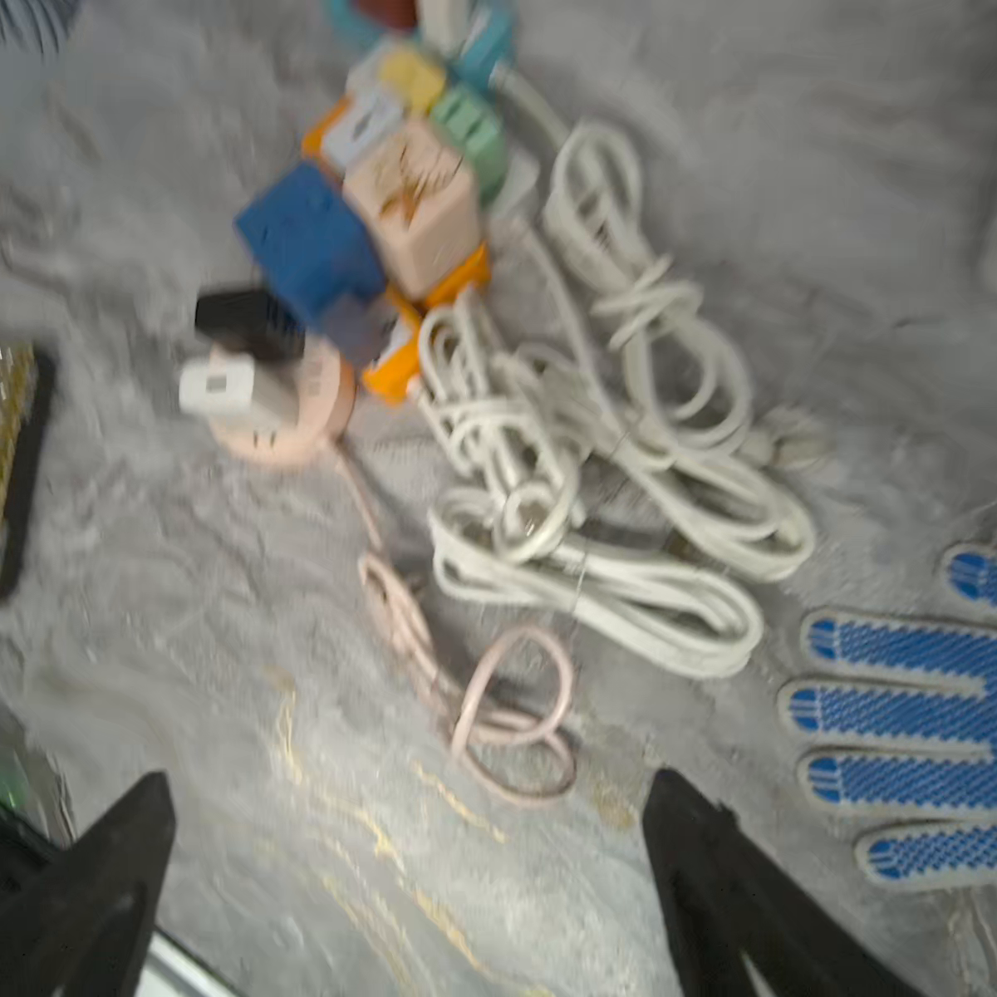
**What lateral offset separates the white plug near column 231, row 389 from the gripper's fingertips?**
0.112 m to the left.

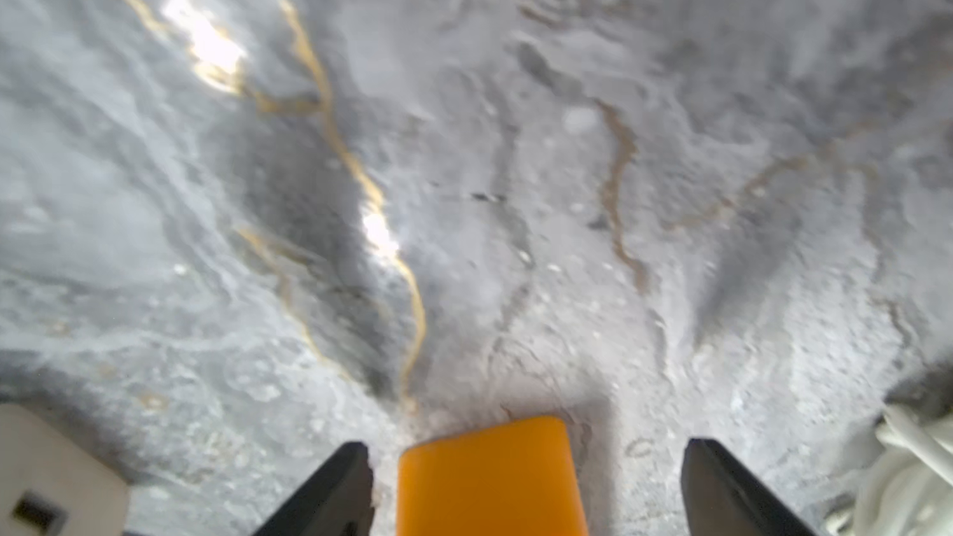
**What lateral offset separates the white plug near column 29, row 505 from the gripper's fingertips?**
0.097 m to the left.

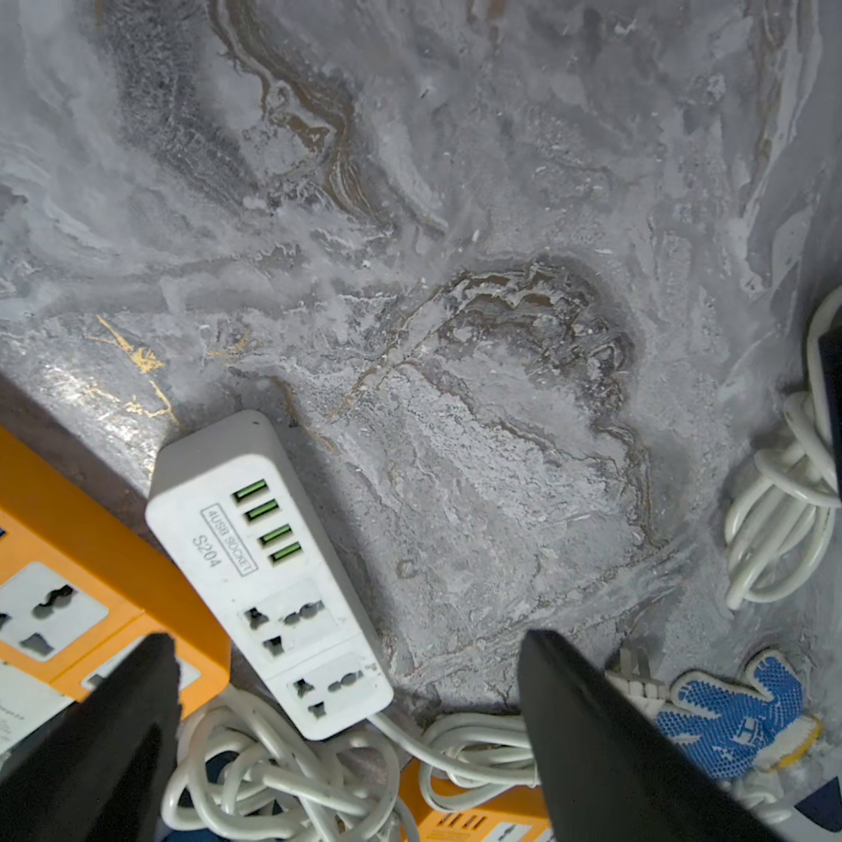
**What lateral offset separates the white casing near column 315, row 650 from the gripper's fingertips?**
0.017 m to the left.

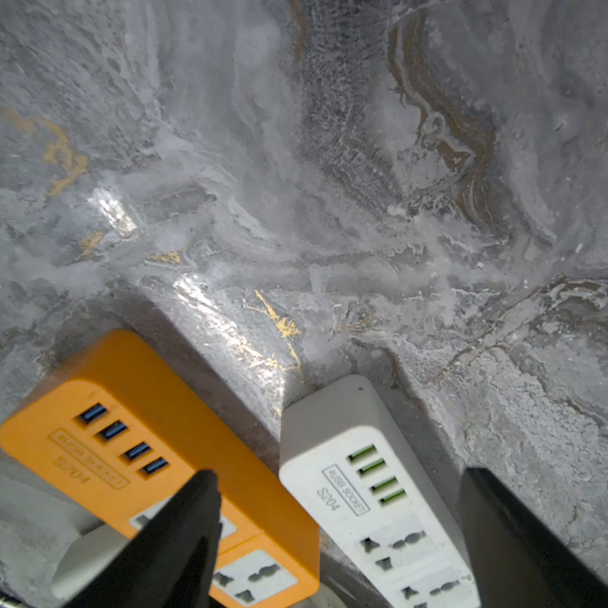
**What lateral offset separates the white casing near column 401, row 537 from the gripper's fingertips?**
0.029 m to the right.

